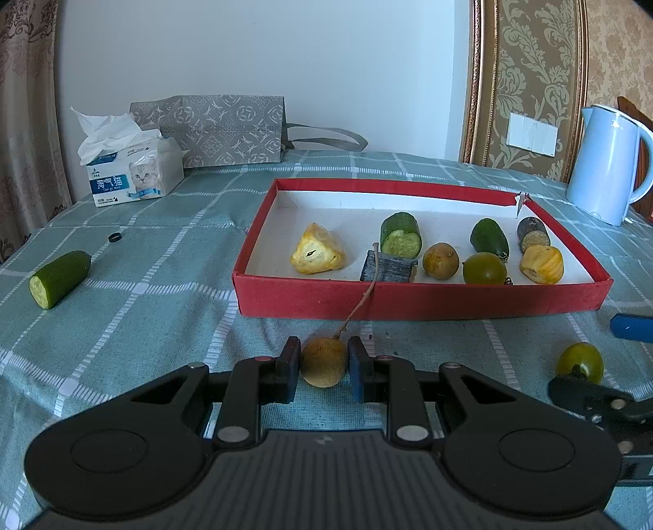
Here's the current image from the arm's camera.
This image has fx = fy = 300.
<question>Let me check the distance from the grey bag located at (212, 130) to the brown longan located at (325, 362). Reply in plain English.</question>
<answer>About 46.5 cm.</answer>
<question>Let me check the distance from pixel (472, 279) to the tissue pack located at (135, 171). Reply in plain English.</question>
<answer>About 42.0 cm.</answer>
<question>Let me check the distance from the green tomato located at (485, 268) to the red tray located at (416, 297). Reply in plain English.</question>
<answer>About 6.6 cm.</answer>
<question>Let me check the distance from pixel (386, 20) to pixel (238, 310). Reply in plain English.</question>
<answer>About 77.9 cm.</answer>
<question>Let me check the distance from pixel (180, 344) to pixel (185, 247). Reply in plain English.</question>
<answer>About 12.5 cm.</answer>
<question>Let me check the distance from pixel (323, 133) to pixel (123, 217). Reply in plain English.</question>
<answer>About 41.1 cm.</answer>
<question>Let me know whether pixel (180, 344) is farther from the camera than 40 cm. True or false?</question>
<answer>false</answer>
